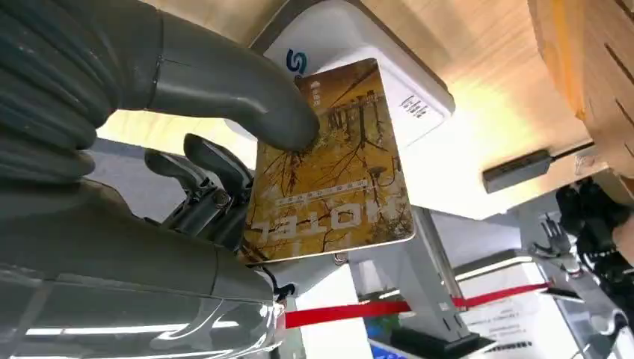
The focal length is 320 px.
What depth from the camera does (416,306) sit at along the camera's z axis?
4.227 ft

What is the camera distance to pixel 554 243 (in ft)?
5.431

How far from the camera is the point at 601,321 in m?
1.445

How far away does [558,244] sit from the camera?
163.9 cm

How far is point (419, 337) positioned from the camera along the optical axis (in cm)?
121.0

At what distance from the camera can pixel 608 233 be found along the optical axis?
161.9 centimetres

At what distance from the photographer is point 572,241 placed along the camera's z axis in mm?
1691

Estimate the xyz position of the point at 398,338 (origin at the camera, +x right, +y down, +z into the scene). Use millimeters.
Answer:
(310, 595, 1223)

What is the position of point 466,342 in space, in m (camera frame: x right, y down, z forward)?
(0.564, 0.607, 1.214)

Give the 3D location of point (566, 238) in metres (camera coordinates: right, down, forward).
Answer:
(1.282, 0.289, 1.647)

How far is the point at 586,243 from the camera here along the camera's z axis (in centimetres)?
166.0

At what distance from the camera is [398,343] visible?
1.182m
